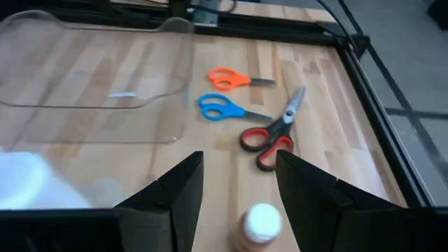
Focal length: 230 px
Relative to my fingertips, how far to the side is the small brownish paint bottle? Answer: The lateral move that lines the hand up with the small brownish paint bottle is 1.8 centimetres to the right.
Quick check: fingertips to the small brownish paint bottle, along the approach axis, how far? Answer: Ignoring sideways offset, the small brownish paint bottle is ahead of the fingertips along the gripper's pointing direction by 4.3 centimetres.
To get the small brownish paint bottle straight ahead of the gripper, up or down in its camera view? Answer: To be aimed dead at the small brownish paint bottle, I should move in my camera view down.
